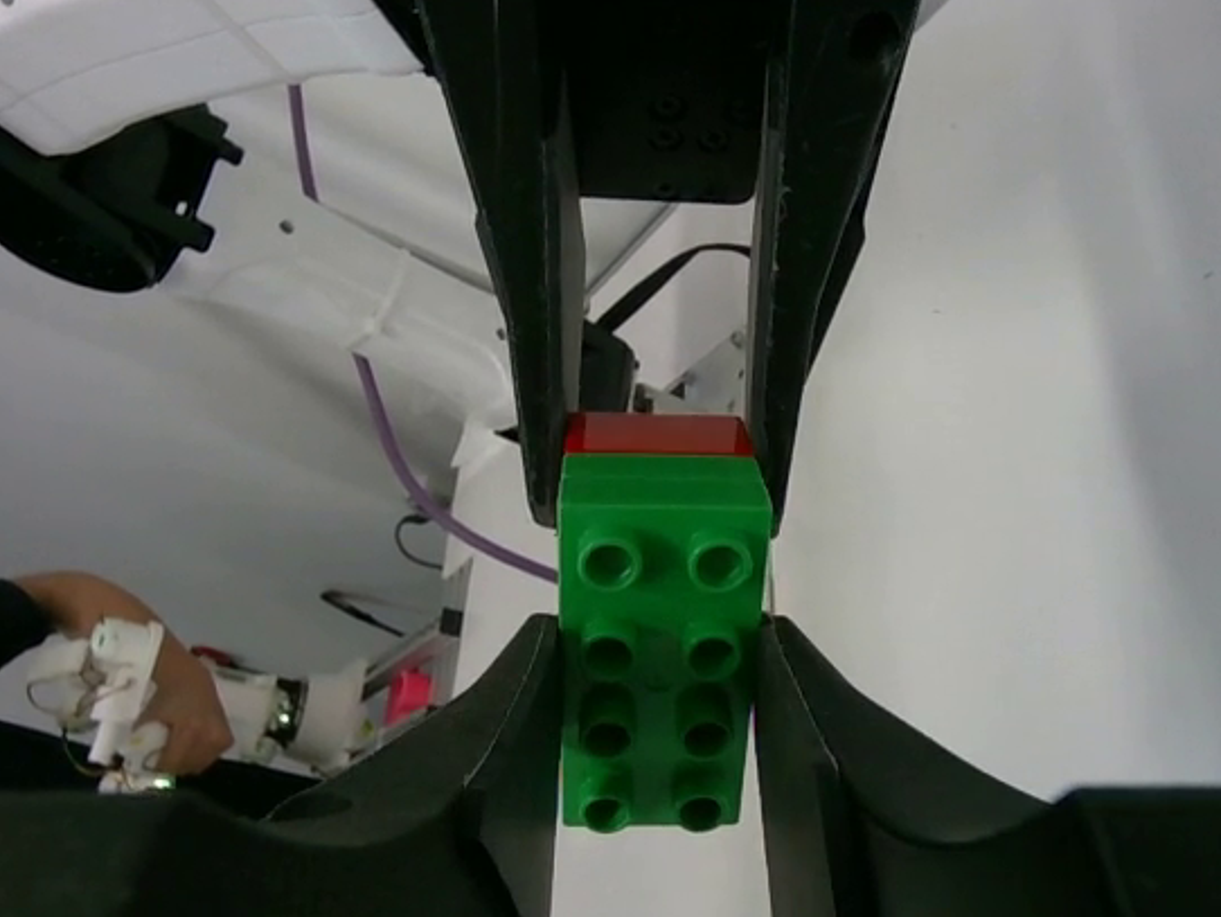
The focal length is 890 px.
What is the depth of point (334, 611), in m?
1.910
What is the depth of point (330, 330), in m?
0.454
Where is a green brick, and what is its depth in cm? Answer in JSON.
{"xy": [658, 532], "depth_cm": 13.0}
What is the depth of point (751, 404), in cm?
15.2
